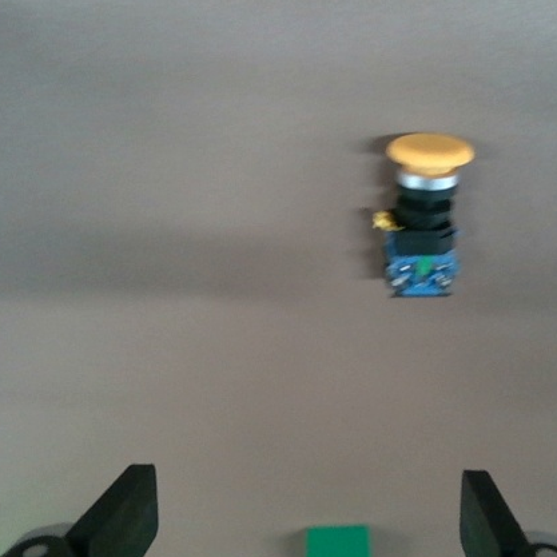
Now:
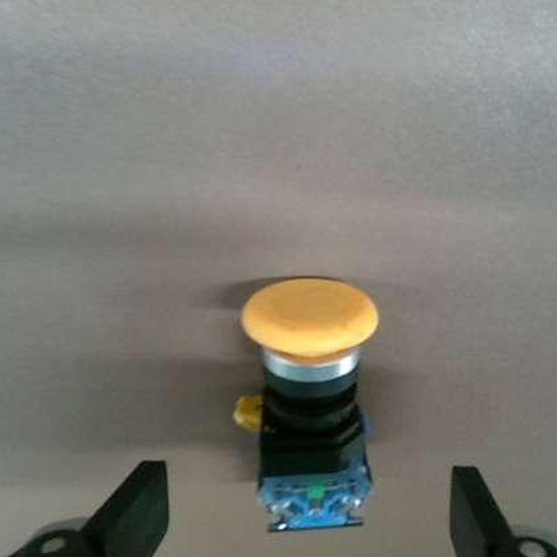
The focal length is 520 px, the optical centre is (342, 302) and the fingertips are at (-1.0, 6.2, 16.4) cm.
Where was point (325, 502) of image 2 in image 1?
[427, 278]
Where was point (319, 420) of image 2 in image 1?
[429, 218]
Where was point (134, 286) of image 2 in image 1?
[314, 135]
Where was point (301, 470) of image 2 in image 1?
[416, 252]
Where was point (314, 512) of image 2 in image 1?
[420, 285]
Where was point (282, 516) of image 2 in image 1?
[400, 287]
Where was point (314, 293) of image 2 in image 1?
[431, 139]
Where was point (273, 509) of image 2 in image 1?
[394, 283]
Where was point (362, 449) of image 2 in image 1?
[455, 245]
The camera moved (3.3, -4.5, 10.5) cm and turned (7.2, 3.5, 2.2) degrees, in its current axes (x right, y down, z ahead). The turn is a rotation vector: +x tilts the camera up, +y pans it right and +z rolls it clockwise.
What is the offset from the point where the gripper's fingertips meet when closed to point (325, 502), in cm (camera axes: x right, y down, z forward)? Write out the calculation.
In image 1: (427, 278)
Lens distortion: small
Without the rotation = (427, 278) rotated by (-7.2, -3.5, -2.2) degrees = (395, 341)
Shift in y = 341 - 502 = -161 px
Pixels from centre = 341 - 302 = 39 px
Depth = (focal length · move down - pixels from centre · move ahead) / shift = (520 · (-4.5) - 39 · 10.5) / (-161) = (-2340 - 409.5) / (-161) = -2749.5 / (-161) = 17.1 cm
Right of the camera = (x - centre x) · depth / focal length = (325 - 342) · 17.1 / 520 = -0.6 cm
Down from the camera = (y - centre y) · depth / focal length = (502 - 302) · 17.1 / 520 = 6.6 cm
Offset = (right, down, depth) - fingertips = (-0.6, 6.6, 17.1) - (-1.0, 6.2, 16.4) = (0.4, 0.4, 0.7) cm
Between the fingers? maybe
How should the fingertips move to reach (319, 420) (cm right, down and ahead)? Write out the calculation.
In image 1: (429, 218)
Lens distortion: small
Without the rotation = (429, 218) rotated by (-7.2, -3.5, -2.2) degrees = (394, 282)
Shift in y = 282 - 420 = -138 px
Pixels from centre = 282 - 302 = -20 px
Depth = (focal length · move down - pixels from centre · move ahead) / shift = (520 · (-4.5) - (-20) · 10.5) / (-138) = (-2340 - (-210)) / (-138) = -2130 / (-138) = 15.4 cm
Right of the camera = (x - centre x) · depth / focal length = (319 - 342) · 15.4 / 520 = -0.7 cm
Down from the camera = (y - centre y) · depth / focal length = (420 - 302) · 15.4 / 520 = 3.5 cm
Offset = (right, down, depth) - fingertips = (-0.7, 3.5, 15.4) - (-1.0, 6.2, 16.4) = (0.3, -2.7, -1.0) cm
Between the fingers? no
